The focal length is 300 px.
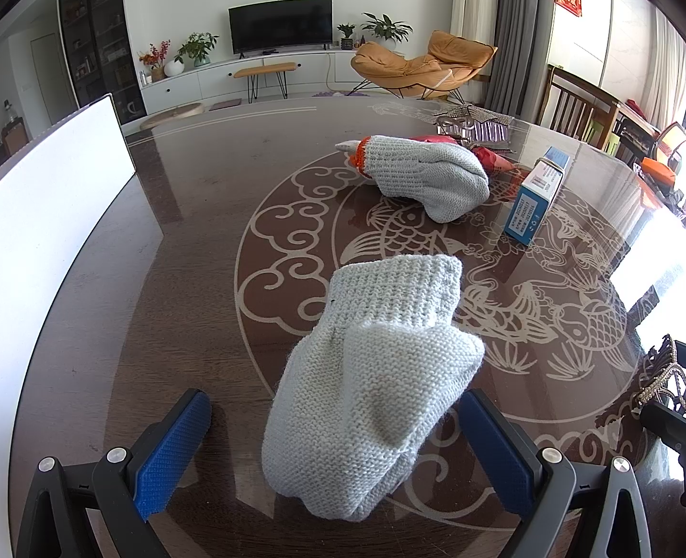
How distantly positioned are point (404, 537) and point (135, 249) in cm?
22.4

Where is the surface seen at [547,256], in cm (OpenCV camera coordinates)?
(14.4, -1.9, 17.2)

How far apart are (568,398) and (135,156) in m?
0.471

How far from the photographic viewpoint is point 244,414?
10.4 cm

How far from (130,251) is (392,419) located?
19.9 centimetres

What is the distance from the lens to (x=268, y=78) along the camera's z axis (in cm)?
203.2

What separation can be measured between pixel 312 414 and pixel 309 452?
0.035 feet

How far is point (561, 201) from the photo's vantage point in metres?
0.230

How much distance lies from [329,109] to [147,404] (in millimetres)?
380

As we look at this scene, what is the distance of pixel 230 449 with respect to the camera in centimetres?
9.4

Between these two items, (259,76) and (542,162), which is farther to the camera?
(259,76)

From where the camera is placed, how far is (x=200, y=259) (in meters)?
0.160

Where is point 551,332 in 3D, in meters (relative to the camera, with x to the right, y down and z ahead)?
(0.116, 0.026, 0.132)

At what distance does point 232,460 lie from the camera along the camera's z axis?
91 millimetres

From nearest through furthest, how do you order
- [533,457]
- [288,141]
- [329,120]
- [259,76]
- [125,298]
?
[533,457] → [125,298] → [288,141] → [329,120] → [259,76]

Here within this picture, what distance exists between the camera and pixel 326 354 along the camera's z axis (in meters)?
0.084

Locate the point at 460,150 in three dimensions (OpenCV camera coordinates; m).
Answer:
(0.074, -0.082, 0.163)

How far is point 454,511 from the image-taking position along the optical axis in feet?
0.259

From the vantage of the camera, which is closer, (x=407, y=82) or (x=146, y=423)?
(x=146, y=423)

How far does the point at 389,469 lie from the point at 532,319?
0.121m

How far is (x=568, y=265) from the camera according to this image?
0.168 metres

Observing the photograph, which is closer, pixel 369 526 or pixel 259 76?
pixel 369 526

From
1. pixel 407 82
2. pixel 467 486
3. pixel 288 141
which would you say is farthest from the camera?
pixel 407 82
